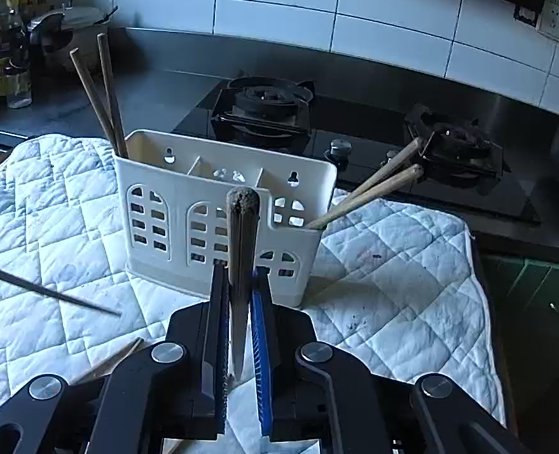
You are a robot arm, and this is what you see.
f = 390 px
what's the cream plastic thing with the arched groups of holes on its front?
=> It's a utensil holder with divided compartments.
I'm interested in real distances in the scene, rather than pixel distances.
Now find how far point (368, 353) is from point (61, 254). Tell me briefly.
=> Roughly 34.5 cm.
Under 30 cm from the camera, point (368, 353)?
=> Nope
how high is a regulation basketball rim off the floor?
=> A regulation rim is 10 feet, about 3.05 m, above the floor.
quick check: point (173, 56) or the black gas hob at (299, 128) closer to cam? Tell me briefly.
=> The black gas hob at (299, 128) is closest.
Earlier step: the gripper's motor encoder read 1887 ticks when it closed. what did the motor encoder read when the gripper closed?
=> It read 1887 ticks.
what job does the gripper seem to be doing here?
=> It seems to be picking up wooden sticks and sorting them into the container.
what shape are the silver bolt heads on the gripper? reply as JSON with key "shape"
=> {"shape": "round"}
